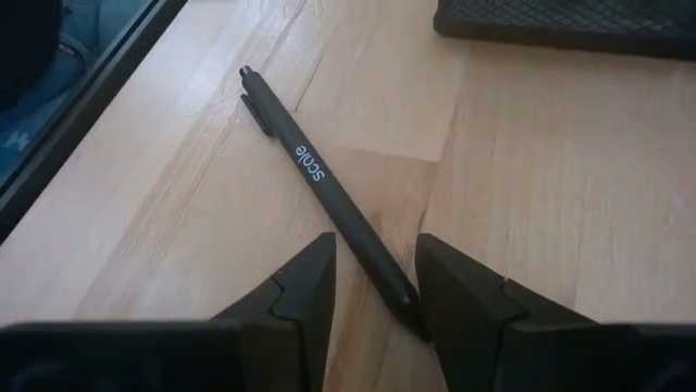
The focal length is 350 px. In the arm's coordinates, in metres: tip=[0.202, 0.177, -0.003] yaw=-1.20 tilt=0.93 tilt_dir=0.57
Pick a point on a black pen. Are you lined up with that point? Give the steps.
Black pen: pixel (278, 125)
Spot straight below the gripper: (382, 254)
Offset right in the image ≈ -0.034 m
Offset up in the image ≈ 0.050 m
Image right, in the arm's axes = (cos(yaw), sin(yaw)) = (cos(-1.20), sin(-1.20)) = (0.362, -0.932)
Image up, in the arm's axes = (-sin(yaw), cos(yaw)) = (0.932, 0.362)
Move = offset right * image right + offset up * image up = -0.034 * (0.362, -0.932) + 0.050 * (0.932, 0.362) = (0.034, 0.050) m
New position = tip + move = (0.202, 0.177) + (0.034, 0.050) = (0.236, 0.227) m
Length of the move = sqrt(0.034^2 + 0.050^2) = 0.060 m
Lined up (within 0.02 m)? 0.060 >= 0.02, so no
